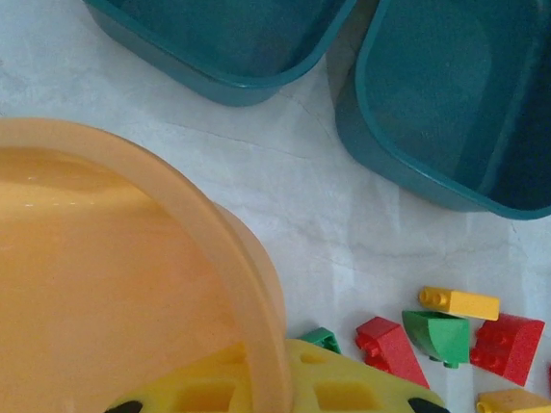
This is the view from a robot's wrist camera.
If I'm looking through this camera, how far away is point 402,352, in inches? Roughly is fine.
9
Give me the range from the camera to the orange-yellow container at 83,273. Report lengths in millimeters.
114
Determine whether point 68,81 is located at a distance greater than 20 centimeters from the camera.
Yes.
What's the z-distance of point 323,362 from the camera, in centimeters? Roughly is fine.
8
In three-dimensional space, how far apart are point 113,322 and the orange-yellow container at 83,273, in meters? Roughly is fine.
0.02
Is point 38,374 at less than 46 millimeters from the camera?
No.
